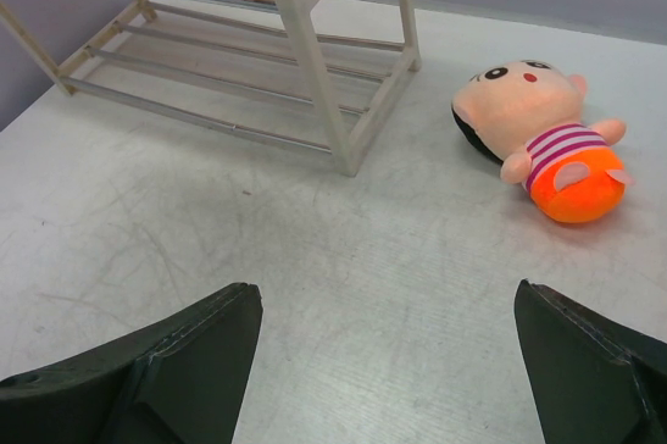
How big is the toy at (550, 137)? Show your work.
True size ≈ 16.1 cm
Endpoints: (490, 70), (613, 207)
Apparent size = √((613 - 490)² + (207 - 70)²) = 184 px
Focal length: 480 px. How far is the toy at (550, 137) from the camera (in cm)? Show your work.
Depth = focal length × true size / apparent size = 480 × 16.1 / 184 = 42.0 cm
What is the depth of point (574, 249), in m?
0.420
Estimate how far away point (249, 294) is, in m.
0.145
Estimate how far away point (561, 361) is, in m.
0.108
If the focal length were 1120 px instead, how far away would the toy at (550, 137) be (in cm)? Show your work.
Depth = focal length × true size / apparent size = 1120 × 16.1 / 184 = 98.0 cm
